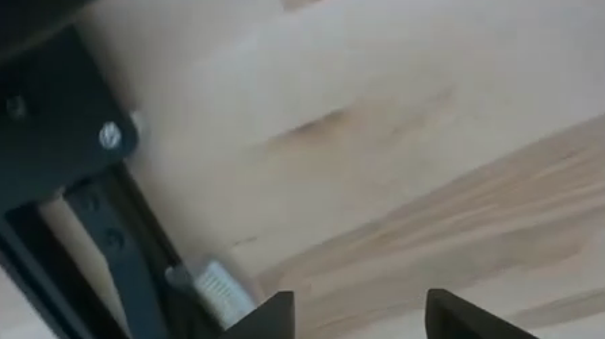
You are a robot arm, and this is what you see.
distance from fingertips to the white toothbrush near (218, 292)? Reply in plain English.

Roughly 0.131 m.

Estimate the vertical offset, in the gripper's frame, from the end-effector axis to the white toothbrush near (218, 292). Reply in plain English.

Go 0.050 m down.

